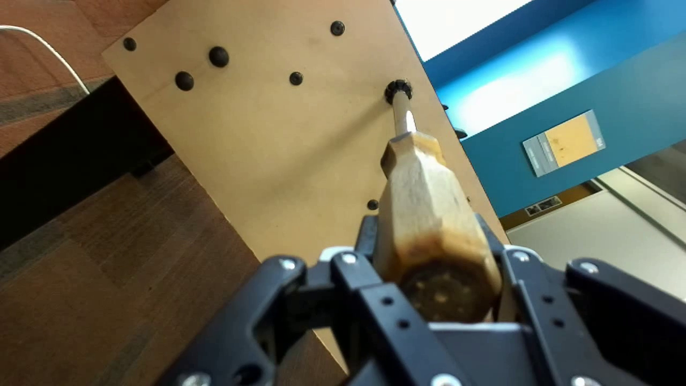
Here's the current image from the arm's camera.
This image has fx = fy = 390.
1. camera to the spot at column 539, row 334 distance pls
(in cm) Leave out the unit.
8.4
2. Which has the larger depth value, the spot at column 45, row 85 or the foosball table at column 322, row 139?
spot at column 45, row 85
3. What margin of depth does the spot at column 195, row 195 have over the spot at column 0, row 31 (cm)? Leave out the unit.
45.4
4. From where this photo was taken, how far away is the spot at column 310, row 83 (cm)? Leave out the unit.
42.4
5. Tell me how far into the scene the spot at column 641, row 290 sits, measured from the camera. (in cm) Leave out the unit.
10.8
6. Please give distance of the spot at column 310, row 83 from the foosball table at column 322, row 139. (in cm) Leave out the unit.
6.3
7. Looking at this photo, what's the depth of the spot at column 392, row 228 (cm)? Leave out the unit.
12.8
